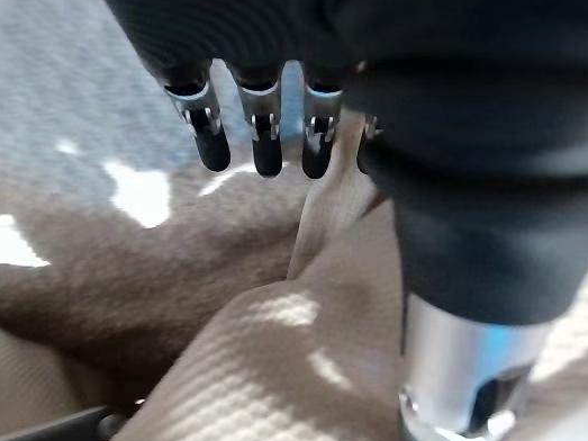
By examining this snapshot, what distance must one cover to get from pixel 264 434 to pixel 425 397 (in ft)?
0.137

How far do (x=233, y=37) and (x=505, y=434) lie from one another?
10.2cm

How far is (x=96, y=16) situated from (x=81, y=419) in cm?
13.9

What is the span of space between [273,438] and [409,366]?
40 millimetres

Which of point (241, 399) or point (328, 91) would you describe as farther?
point (328, 91)

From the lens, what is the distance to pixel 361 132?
0.167m

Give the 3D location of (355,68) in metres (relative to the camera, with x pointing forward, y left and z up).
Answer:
(0.064, -0.010, 0.026)

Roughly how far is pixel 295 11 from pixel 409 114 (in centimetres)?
2.5

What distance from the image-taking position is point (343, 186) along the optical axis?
0.170m

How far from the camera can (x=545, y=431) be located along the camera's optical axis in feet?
0.265

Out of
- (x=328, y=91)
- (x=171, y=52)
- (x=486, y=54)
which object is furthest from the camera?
(x=328, y=91)

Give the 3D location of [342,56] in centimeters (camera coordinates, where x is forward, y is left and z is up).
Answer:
(6.8, -0.9, 2.9)

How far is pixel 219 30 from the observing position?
67 mm

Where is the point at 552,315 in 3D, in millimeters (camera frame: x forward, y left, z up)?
(62, -45, -17)

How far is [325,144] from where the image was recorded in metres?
0.155

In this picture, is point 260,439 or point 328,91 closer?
point 260,439

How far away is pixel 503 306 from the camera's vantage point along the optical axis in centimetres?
6.1

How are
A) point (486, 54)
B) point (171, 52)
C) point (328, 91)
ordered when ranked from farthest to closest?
point (328, 91), point (171, 52), point (486, 54)

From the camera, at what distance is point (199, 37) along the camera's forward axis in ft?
0.229

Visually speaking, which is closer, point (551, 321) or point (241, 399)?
point (551, 321)

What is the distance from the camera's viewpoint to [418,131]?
0.057 metres

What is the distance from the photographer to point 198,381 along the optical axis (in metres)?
0.096
